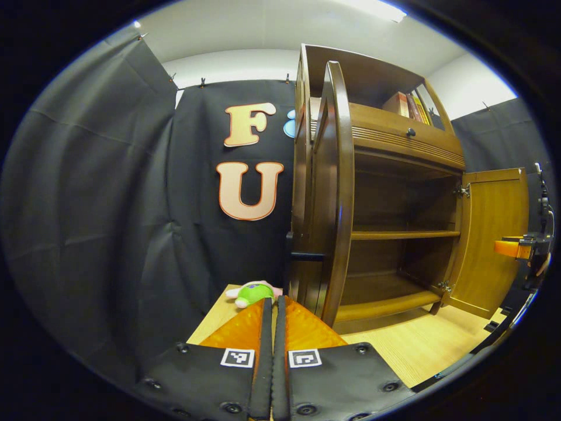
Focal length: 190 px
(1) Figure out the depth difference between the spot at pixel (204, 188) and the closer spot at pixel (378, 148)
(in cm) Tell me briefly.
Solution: Something like 52.8 centimetres.
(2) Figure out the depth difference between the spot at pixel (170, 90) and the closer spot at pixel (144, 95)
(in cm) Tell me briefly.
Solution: Something like 22.6 centimetres.
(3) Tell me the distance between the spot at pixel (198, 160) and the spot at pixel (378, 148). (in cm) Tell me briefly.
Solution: Estimated: 86.3 centimetres.
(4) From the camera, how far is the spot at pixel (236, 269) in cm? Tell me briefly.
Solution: 95.0 centimetres or so.
